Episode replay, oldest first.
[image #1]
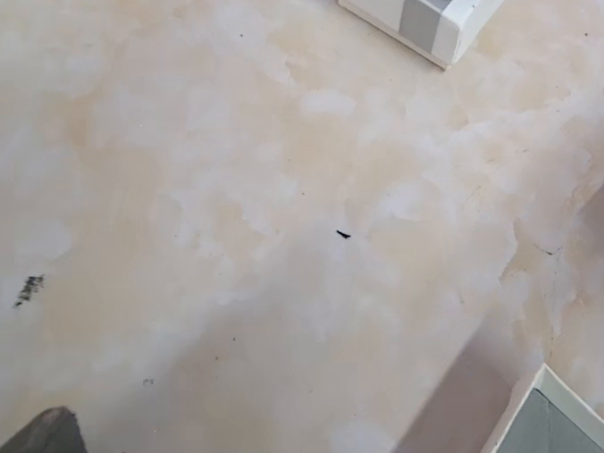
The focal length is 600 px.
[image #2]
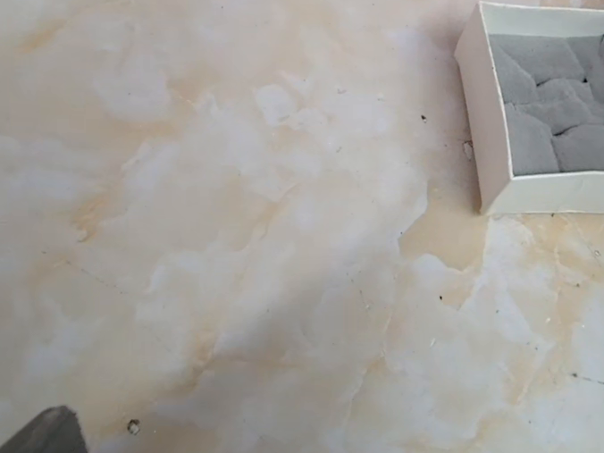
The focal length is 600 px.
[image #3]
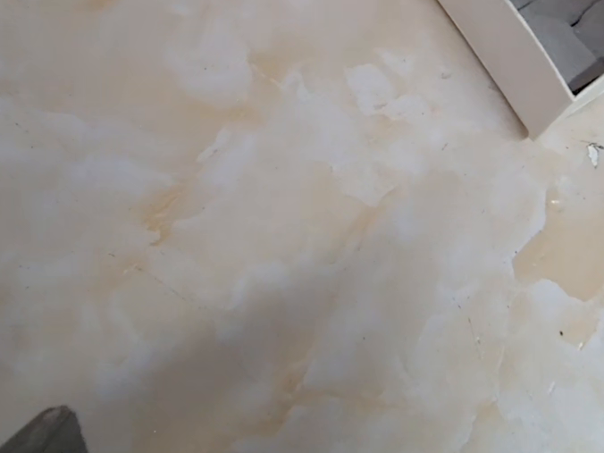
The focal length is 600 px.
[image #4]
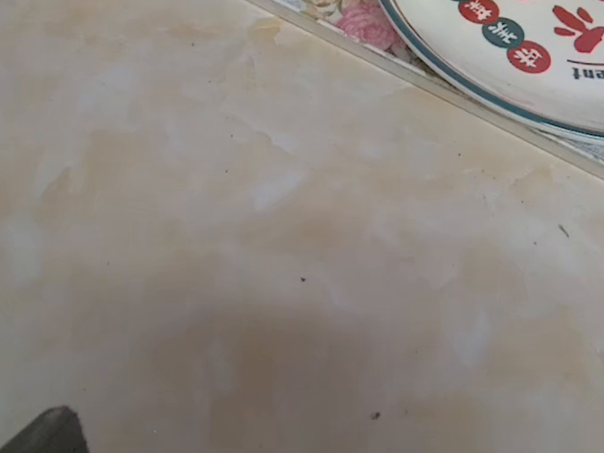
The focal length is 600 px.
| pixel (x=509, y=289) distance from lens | 19.8 centimetres. |
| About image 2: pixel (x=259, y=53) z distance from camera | 23.8 centimetres. |
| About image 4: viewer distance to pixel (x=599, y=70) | 22.5 centimetres. |
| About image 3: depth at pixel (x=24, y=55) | 19.0 centimetres. |
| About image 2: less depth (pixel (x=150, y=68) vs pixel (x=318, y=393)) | Pixel (x=318, y=393). |
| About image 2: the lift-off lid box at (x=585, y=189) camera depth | 21.1 centimetres. |
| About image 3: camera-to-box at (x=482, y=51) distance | 19.4 centimetres. |
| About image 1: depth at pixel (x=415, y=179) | 26.6 centimetres. |
